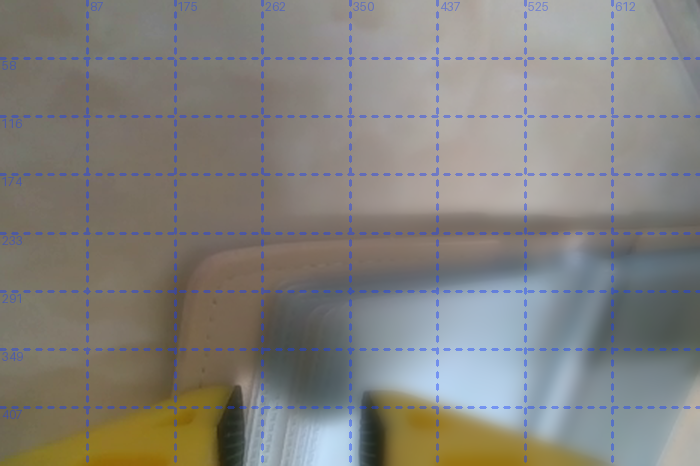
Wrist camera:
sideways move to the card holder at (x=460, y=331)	Right by 31 millimetres.
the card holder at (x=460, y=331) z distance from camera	118 millimetres.
